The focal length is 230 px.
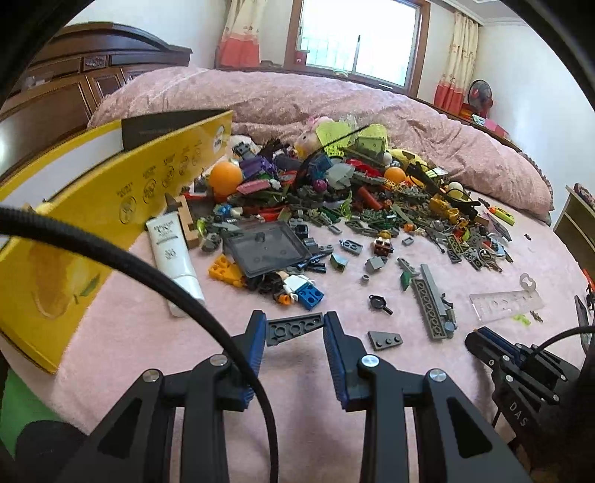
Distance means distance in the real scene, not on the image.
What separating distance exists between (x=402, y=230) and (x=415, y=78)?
9.563 feet

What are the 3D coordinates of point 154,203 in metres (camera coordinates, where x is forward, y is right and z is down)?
(0.220, -0.157, -0.060)

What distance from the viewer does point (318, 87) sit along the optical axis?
1.741 ft

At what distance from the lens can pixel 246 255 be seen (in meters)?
0.180

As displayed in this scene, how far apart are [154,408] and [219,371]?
27mm

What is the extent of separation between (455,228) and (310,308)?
0.857 ft

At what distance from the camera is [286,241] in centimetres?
20.3

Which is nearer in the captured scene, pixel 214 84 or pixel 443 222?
pixel 443 222

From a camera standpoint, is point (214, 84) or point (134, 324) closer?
point (134, 324)

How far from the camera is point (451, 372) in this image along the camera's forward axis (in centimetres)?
12.7

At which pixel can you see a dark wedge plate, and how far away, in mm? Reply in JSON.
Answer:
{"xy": [294, 328], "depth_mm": 117}

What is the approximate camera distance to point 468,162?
0.452m

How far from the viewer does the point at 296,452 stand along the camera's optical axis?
8.9cm

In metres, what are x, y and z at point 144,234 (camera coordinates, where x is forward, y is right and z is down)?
(0.205, -0.158, -0.024)

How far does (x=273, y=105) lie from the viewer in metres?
0.497

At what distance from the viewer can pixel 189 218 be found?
0.685 feet

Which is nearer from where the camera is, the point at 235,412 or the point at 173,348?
the point at 235,412

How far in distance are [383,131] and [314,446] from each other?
471 millimetres
